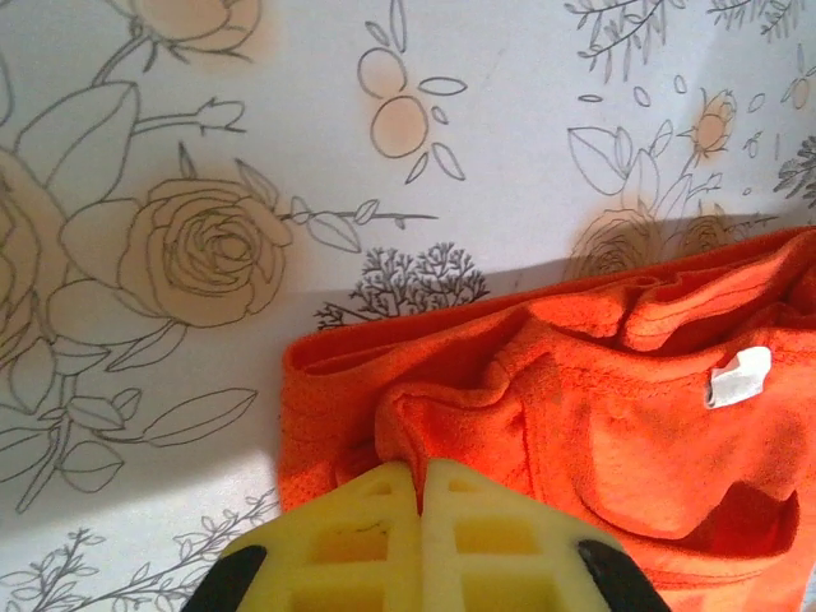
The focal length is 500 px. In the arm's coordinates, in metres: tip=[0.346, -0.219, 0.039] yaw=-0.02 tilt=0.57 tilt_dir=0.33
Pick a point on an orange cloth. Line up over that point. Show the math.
Orange cloth: at (446, 421)
Spot straight below the gripper: (385, 452)
Gap right in the picture ~ 0.012 m
Gap up in the picture ~ 0.007 m
Picture right, in the arm's axes = (cos(yaw), sin(yaw)) = (cos(-0.02), sin(-0.02)) = (1.000, -0.020)
Picture up, in the arm's axes = (-sin(yaw), cos(yaw)) = (0.020, 1.000)
Move = gap right * picture right + gap up * picture up = 0.012 * (1.000, -0.020) + 0.007 * (0.020, 1.000) = (0.012, 0.007) m
New position = tip + move = (0.346, -0.219) + (0.012, 0.007) = (0.358, -0.212) m
Distance to move = sqrt(0.012**2 + 0.007**2) = 0.014 m
Lined up before moving (within 0.02 m)? 0.014 < 0.02, so yes
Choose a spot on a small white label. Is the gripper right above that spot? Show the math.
Small white label: at (740, 378)
Spot straight below the gripper: (385, 452)
Gap right in the picture ~ 0.110 m
Gap up in the picture ~ -0.003 m
Picture right, in the arm's axes = (cos(yaw), sin(yaw)) = (cos(-0.02), sin(-0.02)) = (1.000, -0.020)
Picture up, in the arm's axes = (-sin(yaw), cos(yaw)) = (0.020, 1.000)
Move = gap right * picture right + gap up * picture up = 0.110 * (1.000, -0.020) + (-0.003) * (0.020, 1.000) = (0.110, -0.005) m
New position = tip + move = (0.346, -0.219) + (0.110, -0.005) = (0.456, -0.224) m
Distance to move = sqrt(0.110**2 + (-0.005)**2) = 0.110 m
Lined up (within 0.02 m)? 0.110 >= 0.02, so no
